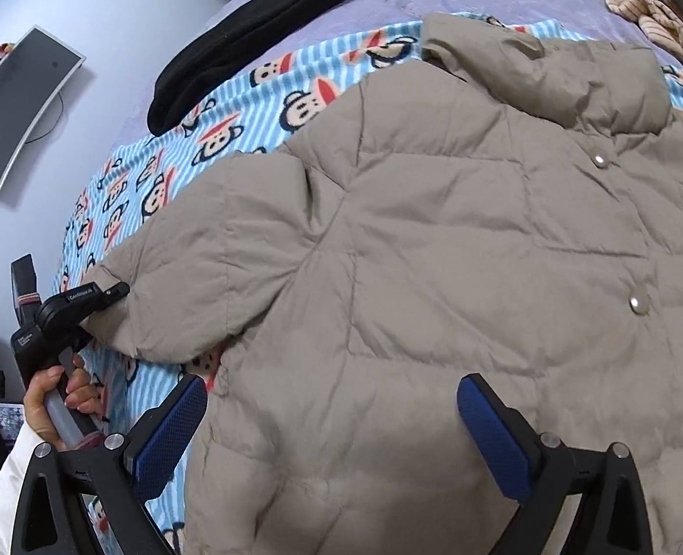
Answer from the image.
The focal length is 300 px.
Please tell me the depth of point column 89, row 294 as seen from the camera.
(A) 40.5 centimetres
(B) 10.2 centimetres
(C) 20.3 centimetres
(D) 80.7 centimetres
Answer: C
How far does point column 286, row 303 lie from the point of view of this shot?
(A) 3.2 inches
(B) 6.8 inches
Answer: B
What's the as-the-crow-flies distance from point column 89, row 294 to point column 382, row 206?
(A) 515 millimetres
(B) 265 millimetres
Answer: B
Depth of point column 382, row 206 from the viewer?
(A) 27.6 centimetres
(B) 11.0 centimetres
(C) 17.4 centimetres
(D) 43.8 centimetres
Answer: C
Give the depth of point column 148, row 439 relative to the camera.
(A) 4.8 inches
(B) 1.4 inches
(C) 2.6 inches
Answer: C
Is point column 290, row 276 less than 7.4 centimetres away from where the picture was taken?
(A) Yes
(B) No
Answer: B
